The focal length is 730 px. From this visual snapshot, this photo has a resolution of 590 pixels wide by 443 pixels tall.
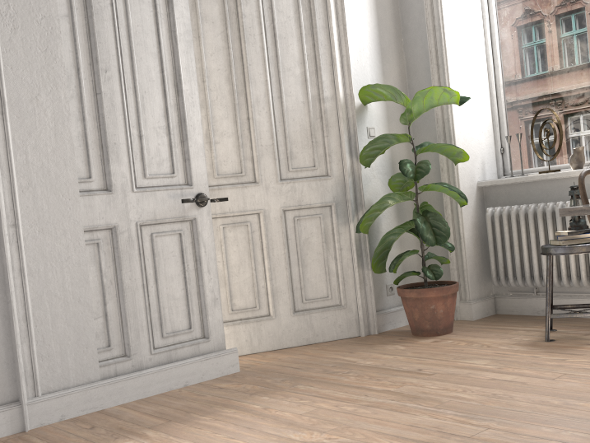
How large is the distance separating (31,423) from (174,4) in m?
2.30

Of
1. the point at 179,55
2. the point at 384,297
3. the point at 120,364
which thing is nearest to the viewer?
the point at 120,364

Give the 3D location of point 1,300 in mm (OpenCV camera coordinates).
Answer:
(-1337, 361, 3288)

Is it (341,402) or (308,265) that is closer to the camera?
(341,402)

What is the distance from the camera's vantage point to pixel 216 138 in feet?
15.0

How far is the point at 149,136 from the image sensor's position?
3895 mm

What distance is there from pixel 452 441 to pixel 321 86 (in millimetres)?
2772

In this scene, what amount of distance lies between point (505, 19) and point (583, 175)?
98.8 inches

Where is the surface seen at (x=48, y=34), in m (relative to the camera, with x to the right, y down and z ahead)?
(-1.19, -0.90, 3.51)

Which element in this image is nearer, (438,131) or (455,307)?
(455,307)

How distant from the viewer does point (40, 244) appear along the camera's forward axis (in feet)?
11.2

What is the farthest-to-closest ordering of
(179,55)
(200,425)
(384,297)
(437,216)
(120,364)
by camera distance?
(384,297) → (437,216) → (179,55) → (120,364) → (200,425)

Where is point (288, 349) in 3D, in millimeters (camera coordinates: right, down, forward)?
(-42, 814, 4624)

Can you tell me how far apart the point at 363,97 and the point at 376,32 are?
553 mm

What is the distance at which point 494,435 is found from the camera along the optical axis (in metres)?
2.61

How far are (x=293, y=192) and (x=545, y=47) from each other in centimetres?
199

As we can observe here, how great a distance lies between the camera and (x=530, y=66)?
5.09 m

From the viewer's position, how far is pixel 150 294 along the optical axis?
3839 millimetres

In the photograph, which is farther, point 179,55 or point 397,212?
point 397,212

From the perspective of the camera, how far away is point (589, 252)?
4.00 meters

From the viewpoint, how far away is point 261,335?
461cm

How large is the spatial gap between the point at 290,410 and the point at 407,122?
220 centimetres

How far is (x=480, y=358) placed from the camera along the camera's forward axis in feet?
12.6
